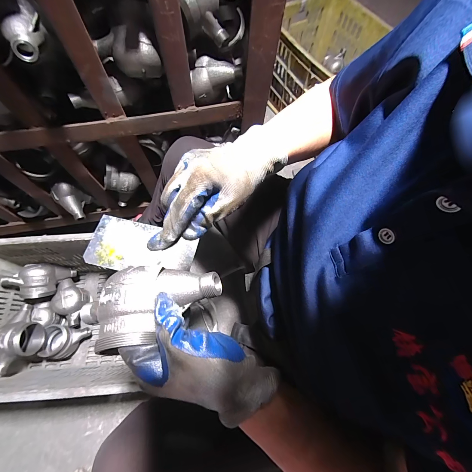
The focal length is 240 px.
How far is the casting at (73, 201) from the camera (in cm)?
64.3
